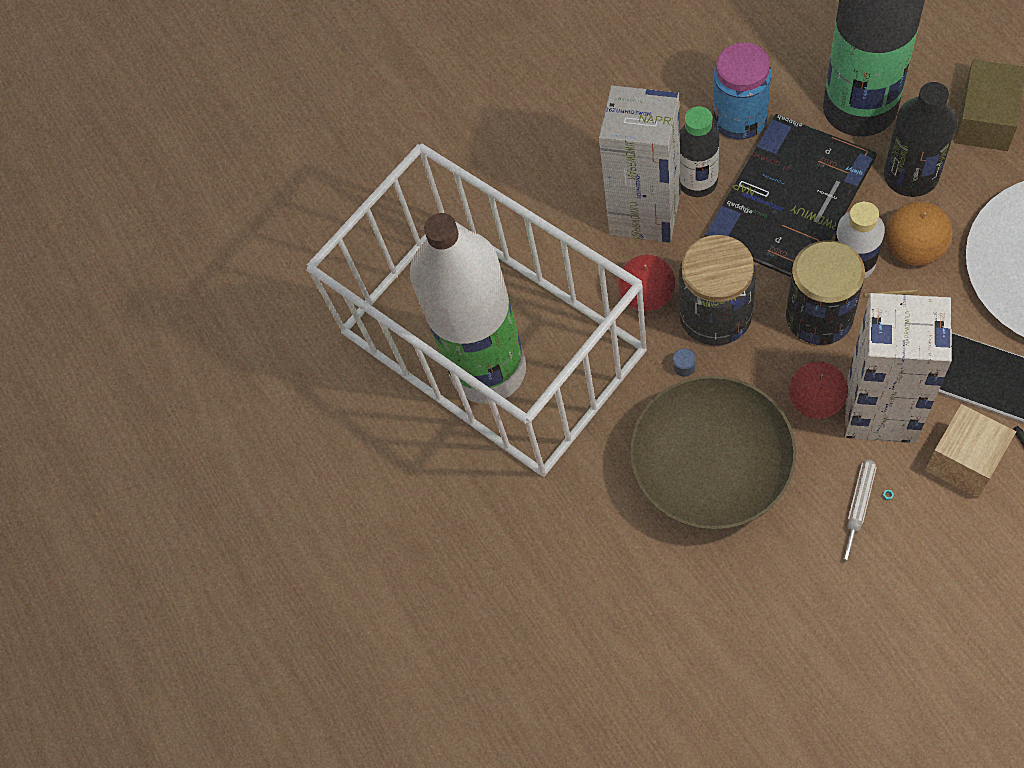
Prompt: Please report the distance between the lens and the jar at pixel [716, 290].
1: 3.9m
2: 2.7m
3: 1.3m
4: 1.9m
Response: 3

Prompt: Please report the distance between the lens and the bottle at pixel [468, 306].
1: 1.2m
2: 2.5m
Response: 1

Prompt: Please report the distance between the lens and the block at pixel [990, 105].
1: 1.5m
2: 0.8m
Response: 1

